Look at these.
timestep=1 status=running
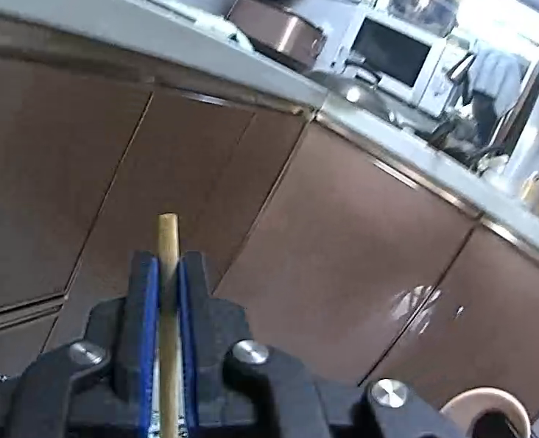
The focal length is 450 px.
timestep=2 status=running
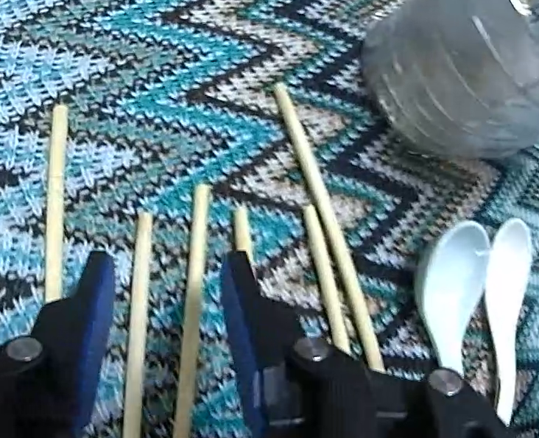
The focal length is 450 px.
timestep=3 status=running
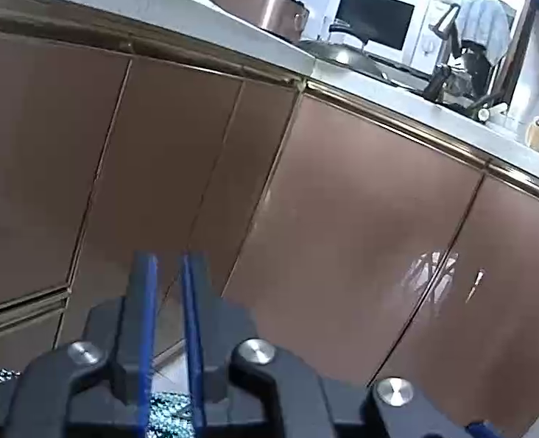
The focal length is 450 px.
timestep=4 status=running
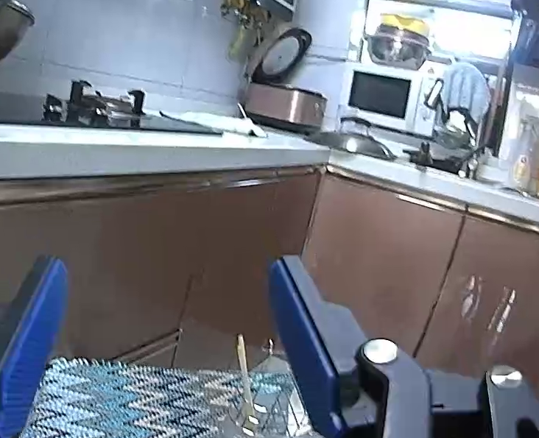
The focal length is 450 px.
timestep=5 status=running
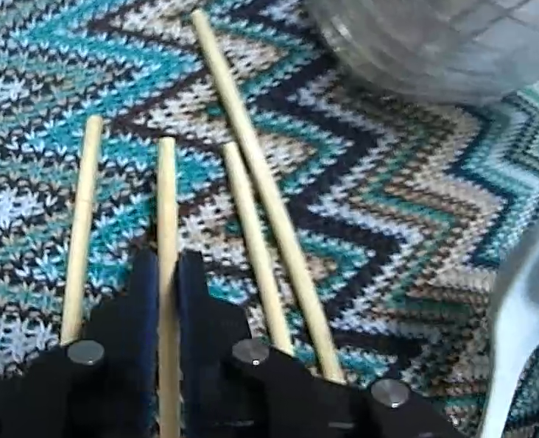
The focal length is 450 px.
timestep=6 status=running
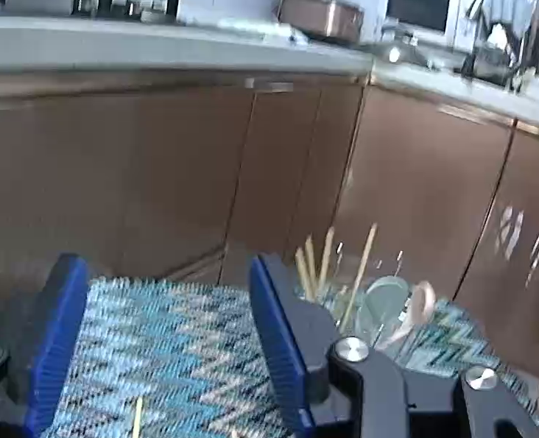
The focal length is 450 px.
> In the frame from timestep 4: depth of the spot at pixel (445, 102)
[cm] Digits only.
144.8
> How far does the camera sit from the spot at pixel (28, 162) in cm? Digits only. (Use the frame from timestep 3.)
37.9
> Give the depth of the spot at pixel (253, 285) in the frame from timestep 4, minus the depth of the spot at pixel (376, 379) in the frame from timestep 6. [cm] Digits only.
108.7
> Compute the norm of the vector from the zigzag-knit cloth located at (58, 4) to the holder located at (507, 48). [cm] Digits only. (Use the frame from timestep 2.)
18.2
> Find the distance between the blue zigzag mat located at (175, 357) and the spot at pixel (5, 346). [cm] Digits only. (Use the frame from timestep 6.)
45.3
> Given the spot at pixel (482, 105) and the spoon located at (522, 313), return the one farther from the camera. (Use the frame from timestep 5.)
spot at pixel (482, 105)
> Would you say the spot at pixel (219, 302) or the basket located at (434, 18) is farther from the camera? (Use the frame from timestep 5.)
basket located at (434, 18)
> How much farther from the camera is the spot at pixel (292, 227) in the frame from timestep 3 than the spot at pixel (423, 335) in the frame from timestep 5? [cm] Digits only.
88.6
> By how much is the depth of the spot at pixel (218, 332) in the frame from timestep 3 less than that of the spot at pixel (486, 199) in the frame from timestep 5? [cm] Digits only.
11.5
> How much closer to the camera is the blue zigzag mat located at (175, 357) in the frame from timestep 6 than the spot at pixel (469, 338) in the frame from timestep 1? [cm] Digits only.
45.2
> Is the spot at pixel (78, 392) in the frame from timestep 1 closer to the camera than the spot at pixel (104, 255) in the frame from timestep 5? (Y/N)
Y
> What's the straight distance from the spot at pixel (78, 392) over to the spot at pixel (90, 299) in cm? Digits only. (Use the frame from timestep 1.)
61.0
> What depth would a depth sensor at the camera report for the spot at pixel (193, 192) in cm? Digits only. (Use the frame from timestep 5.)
14.5
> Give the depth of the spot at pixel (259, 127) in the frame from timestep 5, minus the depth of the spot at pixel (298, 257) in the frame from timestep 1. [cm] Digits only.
-92.0
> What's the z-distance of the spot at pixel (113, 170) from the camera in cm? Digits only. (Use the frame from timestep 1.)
49.4
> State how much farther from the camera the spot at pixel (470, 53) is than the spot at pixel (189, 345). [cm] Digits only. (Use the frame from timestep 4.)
70.4
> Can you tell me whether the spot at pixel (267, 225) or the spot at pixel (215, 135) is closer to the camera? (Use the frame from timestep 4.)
spot at pixel (215, 135)
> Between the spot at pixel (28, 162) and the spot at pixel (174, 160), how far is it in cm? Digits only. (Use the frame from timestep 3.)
27.1
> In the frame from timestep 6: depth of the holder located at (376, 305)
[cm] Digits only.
46.5
